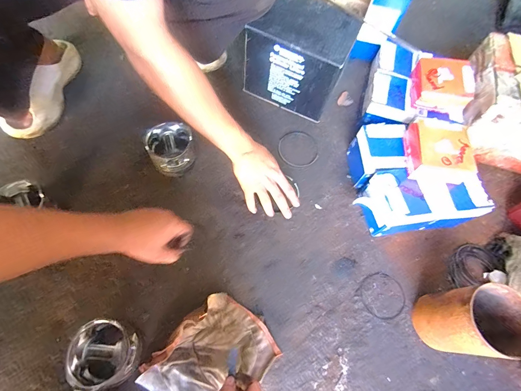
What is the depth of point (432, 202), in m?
0.545
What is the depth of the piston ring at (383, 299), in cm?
57.3
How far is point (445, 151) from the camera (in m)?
0.533
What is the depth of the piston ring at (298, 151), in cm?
69.7
